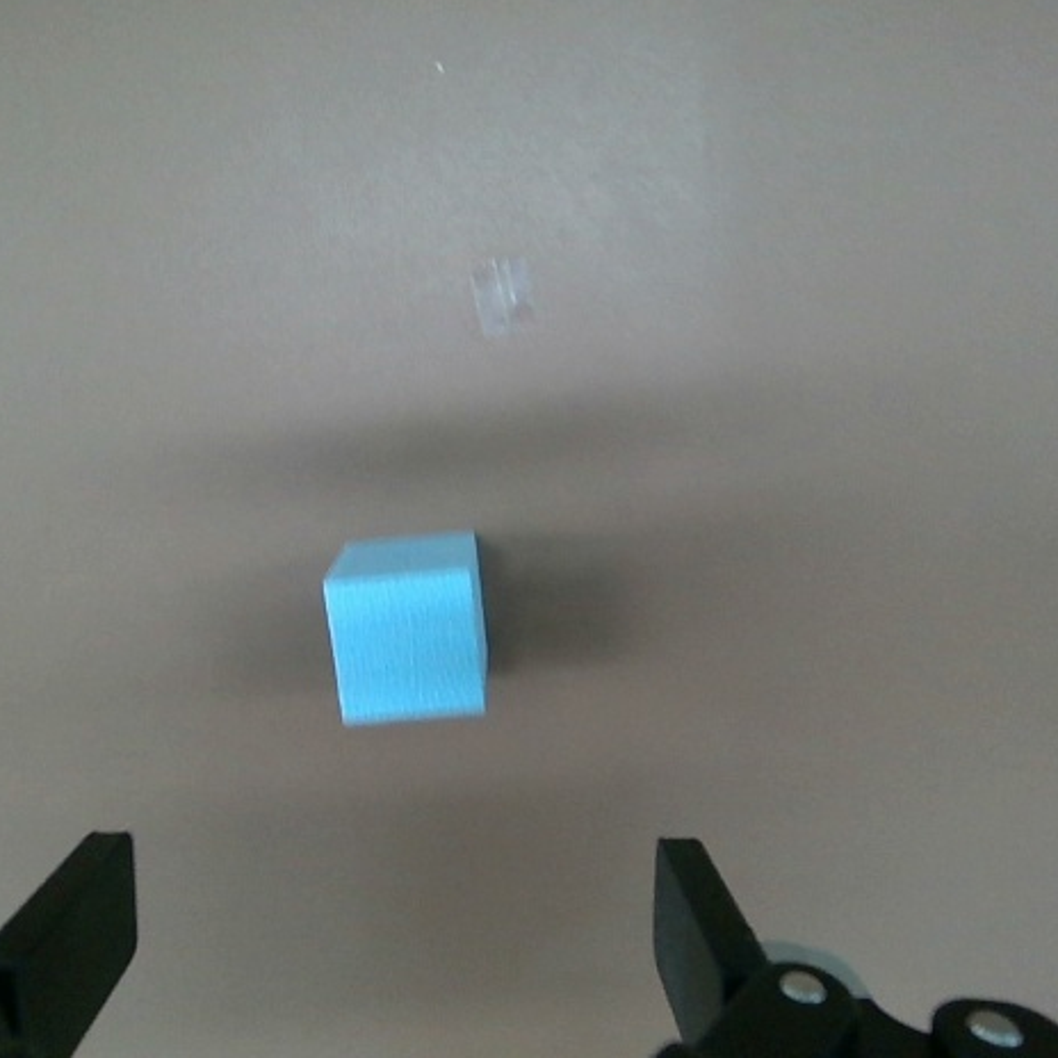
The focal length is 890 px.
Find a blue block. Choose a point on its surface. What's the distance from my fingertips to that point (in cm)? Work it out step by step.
Where the fingertips would meet: pixel (398, 854), depth ≈ 16.4 cm
Blue block: pixel (407, 632), depth ≈ 34.9 cm
Ahead = object depth - fingertip depth = 34.9 - 16.4 = 18.5 cm
Right of the fingertips ≈ -0.8 cm
Down from the fingertips ≈ -1.8 cm
Straight-line distance = √(ahead² + right² + down²) = √(18.5² + (-0.8)² + (-1.8)²) = 18.6 cm
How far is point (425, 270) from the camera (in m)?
0.374
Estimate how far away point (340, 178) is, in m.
0.366
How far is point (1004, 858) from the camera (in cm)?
43.1
